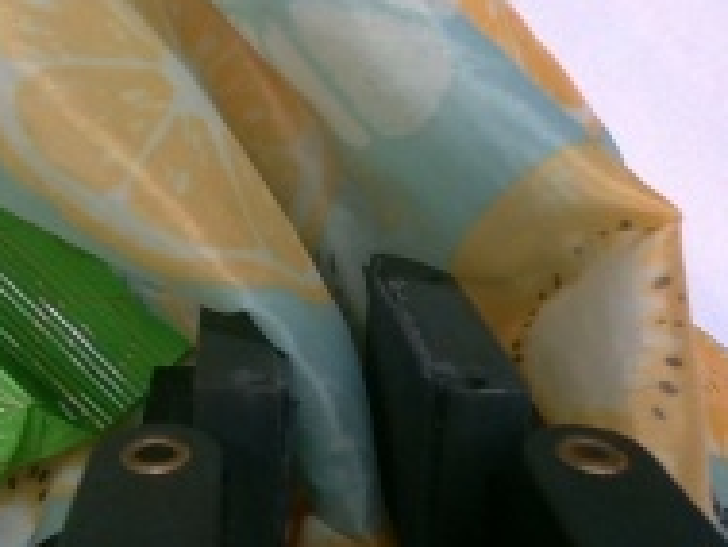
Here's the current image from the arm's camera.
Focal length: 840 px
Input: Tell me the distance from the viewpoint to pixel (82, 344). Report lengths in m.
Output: Close to 0.088 m.
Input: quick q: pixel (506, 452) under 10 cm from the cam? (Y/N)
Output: Y.
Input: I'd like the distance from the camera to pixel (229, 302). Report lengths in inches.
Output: Roughly 3.1 in.
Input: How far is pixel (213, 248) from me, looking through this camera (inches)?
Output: 3.1 in from the camera.
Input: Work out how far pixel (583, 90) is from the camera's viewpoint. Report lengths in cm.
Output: Around 16.6 cm.
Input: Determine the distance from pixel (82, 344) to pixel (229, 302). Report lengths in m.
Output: Roughly 0.020 m in a straight line.
